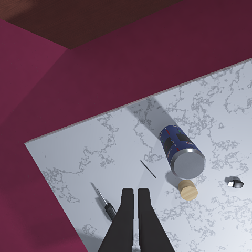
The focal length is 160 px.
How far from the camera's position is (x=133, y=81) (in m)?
0.990

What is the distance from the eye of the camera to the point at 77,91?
3.388ft

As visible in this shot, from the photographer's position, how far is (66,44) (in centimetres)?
86.6

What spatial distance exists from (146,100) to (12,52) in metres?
1.055

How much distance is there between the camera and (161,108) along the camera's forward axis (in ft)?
1.135

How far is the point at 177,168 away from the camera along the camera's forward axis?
235mm

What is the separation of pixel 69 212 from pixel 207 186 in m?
0.373

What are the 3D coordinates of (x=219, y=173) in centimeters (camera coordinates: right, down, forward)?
(22.7, 11.3, 37.8)

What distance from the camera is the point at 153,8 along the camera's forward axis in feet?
2.681

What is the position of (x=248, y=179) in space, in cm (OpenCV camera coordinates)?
(29.7, 12.9, 37.7)

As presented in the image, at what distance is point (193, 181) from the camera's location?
0.390 meters

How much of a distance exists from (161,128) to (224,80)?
6.36 inches

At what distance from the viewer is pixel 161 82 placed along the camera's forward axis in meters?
0.978

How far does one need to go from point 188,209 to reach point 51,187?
1.188ft

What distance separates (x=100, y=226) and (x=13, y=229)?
1433 millimetres

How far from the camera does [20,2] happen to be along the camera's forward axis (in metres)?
0.447

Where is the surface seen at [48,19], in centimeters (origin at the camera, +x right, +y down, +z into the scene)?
(-27.1, -37.5, 57.2)
